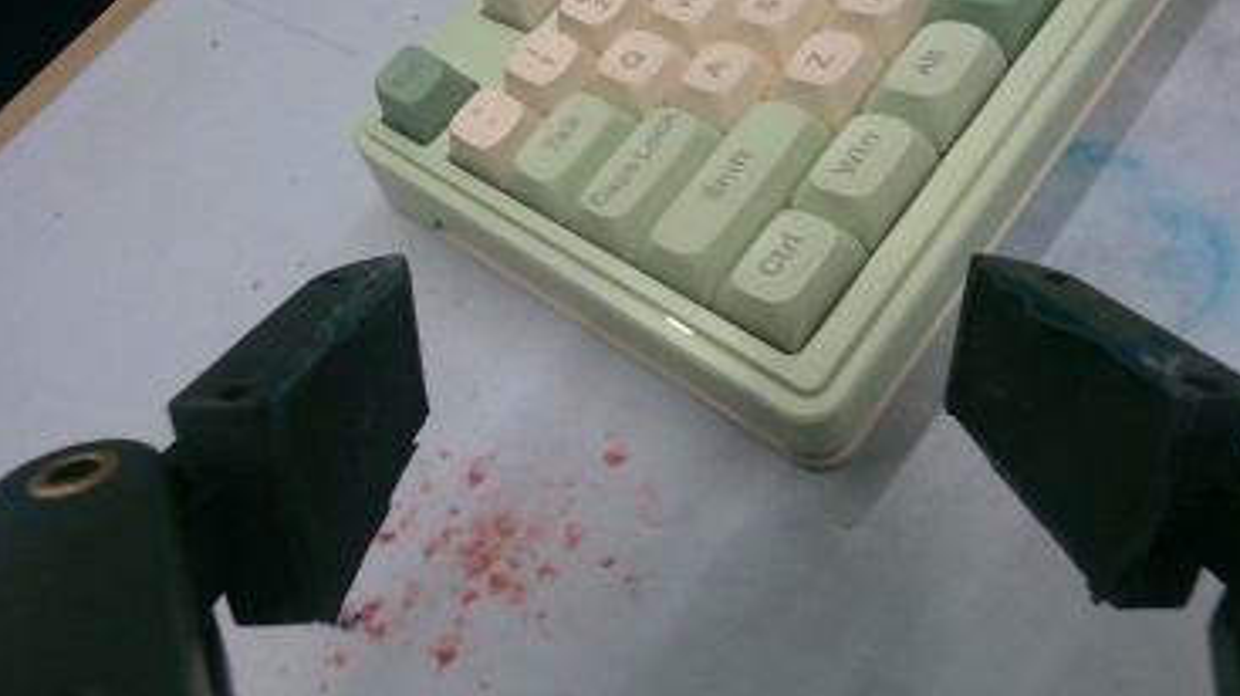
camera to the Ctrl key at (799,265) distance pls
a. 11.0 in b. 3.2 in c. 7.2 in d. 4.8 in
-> d
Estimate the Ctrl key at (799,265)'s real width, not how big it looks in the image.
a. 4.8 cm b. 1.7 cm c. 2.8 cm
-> b
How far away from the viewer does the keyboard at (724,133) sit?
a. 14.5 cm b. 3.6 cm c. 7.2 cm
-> a
